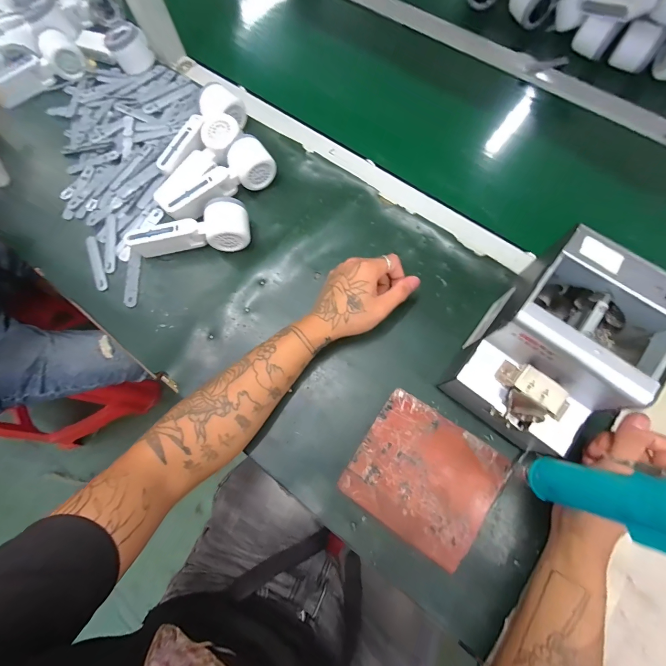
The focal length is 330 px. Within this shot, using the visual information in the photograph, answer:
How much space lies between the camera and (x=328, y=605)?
463mm

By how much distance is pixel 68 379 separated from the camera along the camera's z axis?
2.068 feet

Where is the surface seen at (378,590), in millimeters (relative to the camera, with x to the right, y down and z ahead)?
(66, 379, 481)

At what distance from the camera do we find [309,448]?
0.402 metres

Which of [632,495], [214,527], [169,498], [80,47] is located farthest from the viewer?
[80,47]

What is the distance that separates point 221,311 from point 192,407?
15.3cm

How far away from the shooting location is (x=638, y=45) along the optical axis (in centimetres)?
53.6

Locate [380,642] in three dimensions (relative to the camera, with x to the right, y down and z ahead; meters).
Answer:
(0.066, 0.433, 0.456)

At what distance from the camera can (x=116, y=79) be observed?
1.900ft

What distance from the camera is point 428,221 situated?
474mm

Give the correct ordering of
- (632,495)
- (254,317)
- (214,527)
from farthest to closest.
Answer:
(214,527), (254,317), (632,495)

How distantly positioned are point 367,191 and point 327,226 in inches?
3.29

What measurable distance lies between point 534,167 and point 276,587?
1.095 metres

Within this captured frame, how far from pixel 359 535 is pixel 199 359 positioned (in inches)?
11.38

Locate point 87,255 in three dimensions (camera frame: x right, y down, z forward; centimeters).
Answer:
(-36.1, -11.3, 48.0)

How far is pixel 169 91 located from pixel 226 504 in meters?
0.685

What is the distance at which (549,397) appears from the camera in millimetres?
309

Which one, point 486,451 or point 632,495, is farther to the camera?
point 486,451

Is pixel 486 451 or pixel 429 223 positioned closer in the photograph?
pixel 486 451

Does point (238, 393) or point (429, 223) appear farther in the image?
point (429, 223)

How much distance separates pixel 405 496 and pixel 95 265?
516 mm

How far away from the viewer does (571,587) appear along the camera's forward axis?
1.000 feet

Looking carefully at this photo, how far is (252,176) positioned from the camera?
47.5cm
